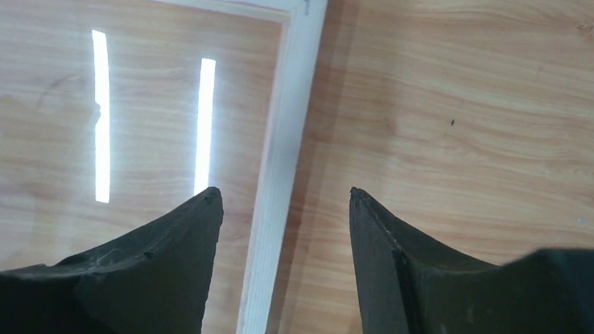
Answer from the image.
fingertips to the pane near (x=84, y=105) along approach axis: 67 mm
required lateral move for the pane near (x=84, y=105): left
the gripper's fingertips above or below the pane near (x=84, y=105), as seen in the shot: below
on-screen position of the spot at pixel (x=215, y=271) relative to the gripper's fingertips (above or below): below
